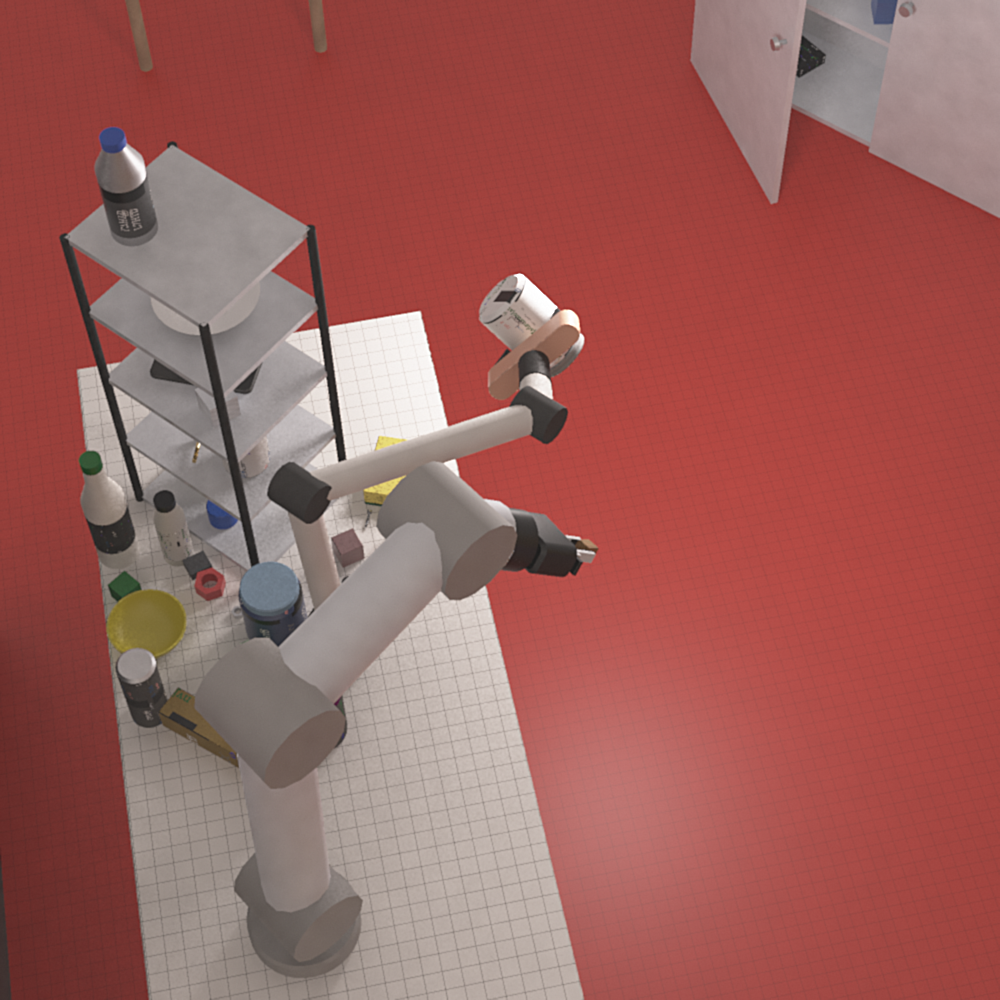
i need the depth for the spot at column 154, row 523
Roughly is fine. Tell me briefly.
Its depth is about 2.9 m.

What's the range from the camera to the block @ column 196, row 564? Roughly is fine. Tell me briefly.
Close to 2.9 m.

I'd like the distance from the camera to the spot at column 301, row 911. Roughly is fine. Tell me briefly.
Looks like 2.5 m.

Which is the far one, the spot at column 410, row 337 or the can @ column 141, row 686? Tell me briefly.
It's the spot at column 410, row 337.

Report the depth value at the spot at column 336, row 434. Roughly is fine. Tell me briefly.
Its depth is about 2.9 m.

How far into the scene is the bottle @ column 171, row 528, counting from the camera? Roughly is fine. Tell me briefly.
It's about 2.8 m away.

